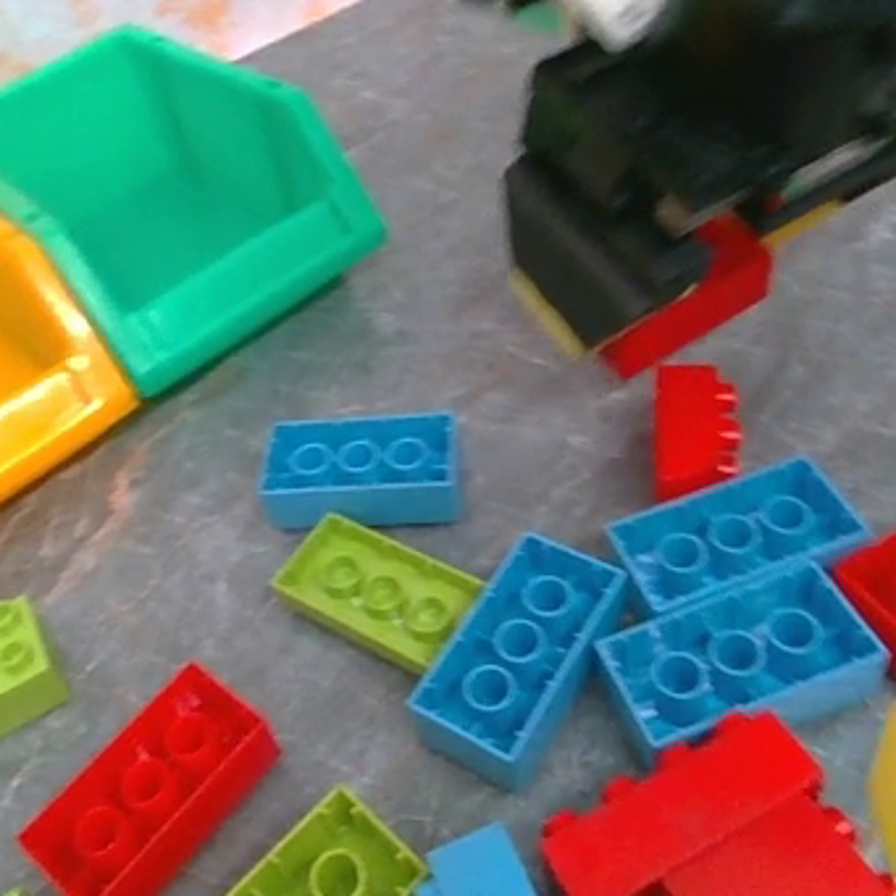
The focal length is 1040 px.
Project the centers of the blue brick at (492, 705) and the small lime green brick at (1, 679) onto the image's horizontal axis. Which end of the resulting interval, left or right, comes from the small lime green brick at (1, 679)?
left
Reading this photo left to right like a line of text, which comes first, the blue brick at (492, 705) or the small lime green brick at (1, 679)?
the small lime green brick
